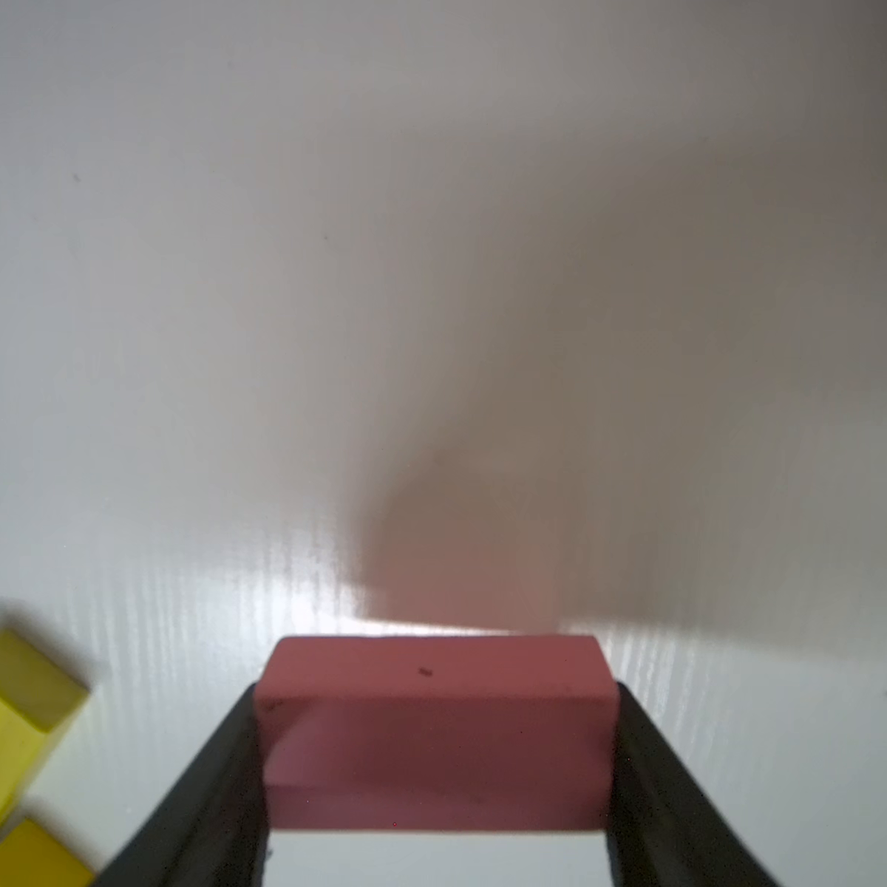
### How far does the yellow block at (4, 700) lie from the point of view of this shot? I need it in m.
0.121 m

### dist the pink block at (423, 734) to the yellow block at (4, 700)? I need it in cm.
10.9 cm

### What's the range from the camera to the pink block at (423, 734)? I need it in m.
0.084 m

